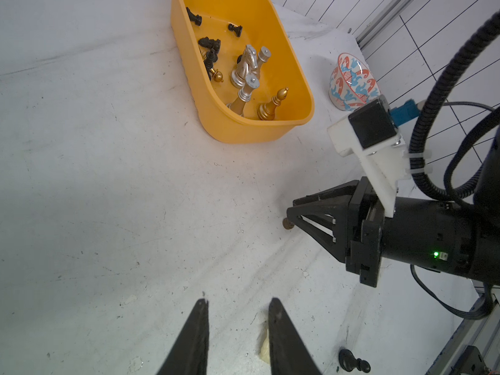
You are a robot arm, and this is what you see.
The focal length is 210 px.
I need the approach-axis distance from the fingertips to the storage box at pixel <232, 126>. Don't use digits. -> Eighteen centimetres.
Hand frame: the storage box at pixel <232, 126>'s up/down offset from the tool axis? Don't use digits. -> Up four centimetres.
